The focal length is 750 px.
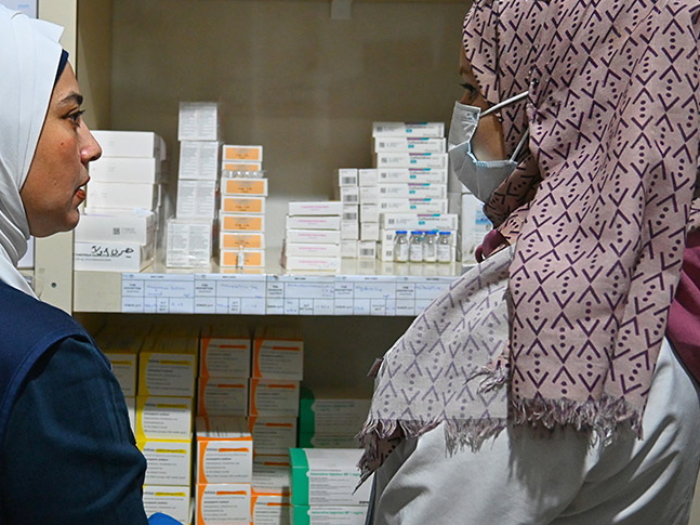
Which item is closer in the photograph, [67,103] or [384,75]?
[67,103]

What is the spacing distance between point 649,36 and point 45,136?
77 centimetres

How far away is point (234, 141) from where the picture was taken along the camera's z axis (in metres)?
2.01

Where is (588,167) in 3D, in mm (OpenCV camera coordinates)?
(280, -113, 914)

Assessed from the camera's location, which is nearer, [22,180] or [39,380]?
[39,380]

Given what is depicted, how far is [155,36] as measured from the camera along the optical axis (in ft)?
6.45

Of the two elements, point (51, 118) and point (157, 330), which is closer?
point (51, 118)

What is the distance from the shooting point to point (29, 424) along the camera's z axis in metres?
0.79

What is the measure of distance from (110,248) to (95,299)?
11cm

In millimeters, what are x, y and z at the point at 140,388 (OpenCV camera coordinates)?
(-472, 282, 1670)

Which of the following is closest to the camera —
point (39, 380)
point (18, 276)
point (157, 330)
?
point (39, 380)

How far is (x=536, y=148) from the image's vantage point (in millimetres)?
981

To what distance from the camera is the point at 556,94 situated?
3.20ft

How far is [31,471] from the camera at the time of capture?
786mm

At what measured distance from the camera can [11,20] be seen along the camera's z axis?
38.5 inches

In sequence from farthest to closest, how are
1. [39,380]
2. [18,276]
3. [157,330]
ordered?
[157,330]
[18,276]
[39,380]

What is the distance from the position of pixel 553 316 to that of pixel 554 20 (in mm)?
390

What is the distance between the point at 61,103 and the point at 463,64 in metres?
0.59

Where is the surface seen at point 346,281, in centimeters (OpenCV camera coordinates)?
(-1, 4, 154)

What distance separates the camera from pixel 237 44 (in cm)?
199

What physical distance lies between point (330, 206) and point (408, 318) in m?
0.57

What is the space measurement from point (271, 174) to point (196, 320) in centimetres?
45

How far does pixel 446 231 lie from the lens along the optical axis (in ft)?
5.60
